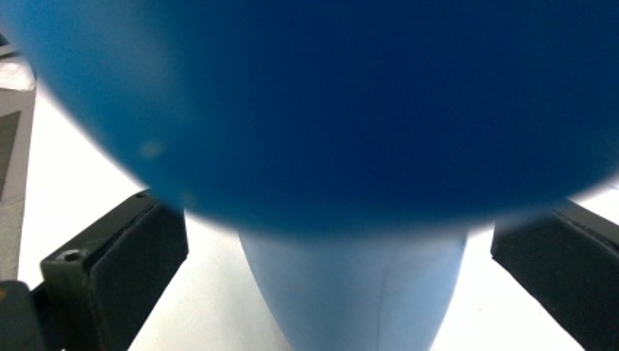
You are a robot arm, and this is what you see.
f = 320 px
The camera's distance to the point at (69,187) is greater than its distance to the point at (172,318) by 2.3 in.
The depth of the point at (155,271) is 3.0 in.
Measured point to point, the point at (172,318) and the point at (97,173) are 4.8 in apart.
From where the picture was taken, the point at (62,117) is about 10.0 in away.
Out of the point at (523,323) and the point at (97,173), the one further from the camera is the point at (97,173).
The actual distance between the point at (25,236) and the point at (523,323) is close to 10.4 in.
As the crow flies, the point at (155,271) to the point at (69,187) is 7.0 in.
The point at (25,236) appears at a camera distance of 7.4 in.
